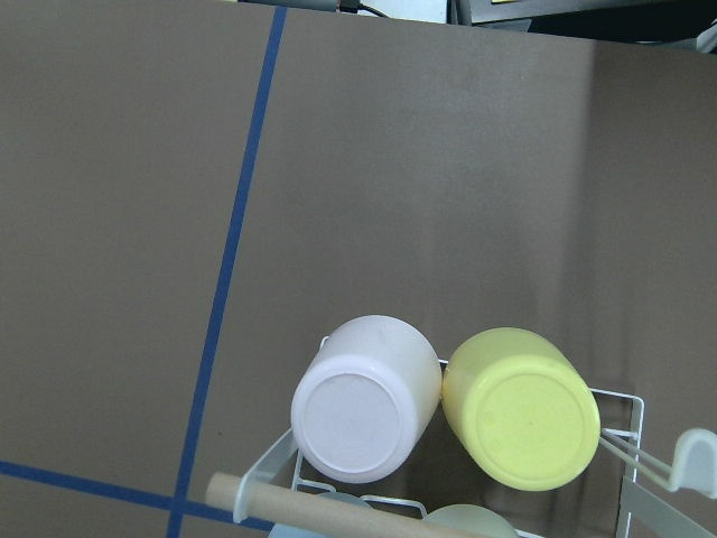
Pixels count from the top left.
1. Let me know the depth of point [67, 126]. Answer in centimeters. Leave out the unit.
42.8
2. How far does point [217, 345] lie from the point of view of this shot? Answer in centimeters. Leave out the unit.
39.6
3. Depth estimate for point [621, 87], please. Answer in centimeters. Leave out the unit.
39.6
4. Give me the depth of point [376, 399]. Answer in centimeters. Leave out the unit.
22.6
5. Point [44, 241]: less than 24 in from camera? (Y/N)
Y.
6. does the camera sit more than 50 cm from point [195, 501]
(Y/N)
N.
